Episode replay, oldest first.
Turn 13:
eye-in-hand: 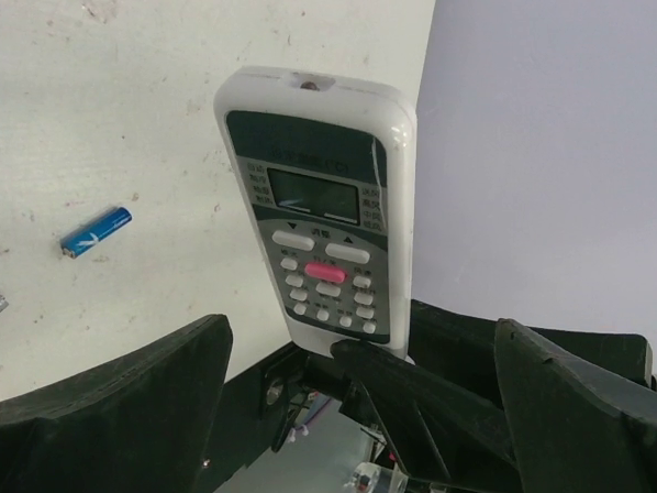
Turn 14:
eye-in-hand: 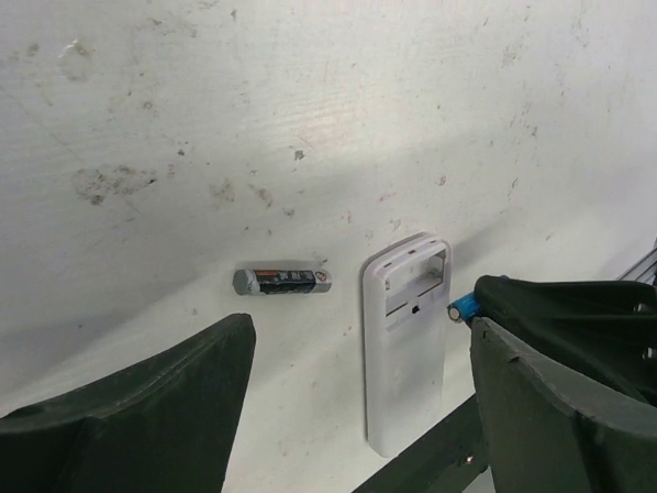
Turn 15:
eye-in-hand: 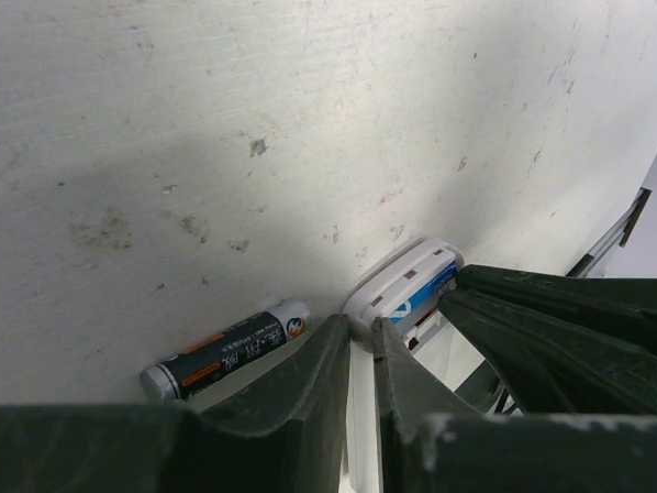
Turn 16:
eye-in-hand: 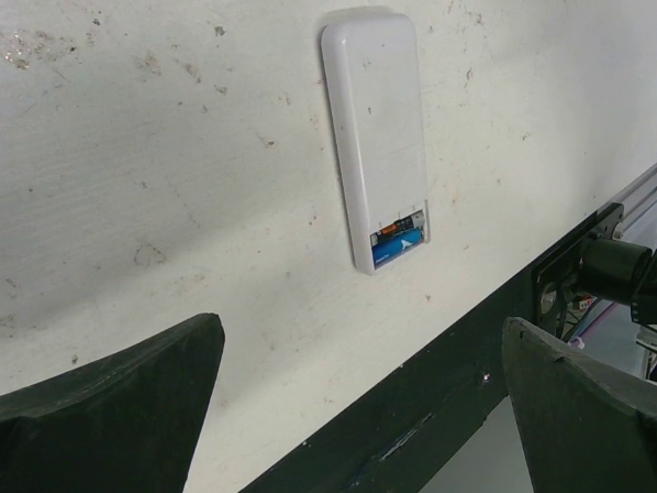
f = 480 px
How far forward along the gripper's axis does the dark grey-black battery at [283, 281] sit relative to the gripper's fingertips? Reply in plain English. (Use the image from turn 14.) 3.4cm from the fingertips.
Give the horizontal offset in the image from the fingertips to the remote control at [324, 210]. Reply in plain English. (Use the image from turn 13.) 1.1cm left or so.
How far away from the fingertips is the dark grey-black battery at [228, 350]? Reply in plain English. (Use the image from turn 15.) Close to 4.9cm.
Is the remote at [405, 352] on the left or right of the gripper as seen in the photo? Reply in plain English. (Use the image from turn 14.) Looks like right.
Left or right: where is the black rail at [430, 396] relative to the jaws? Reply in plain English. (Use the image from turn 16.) I'd say right.
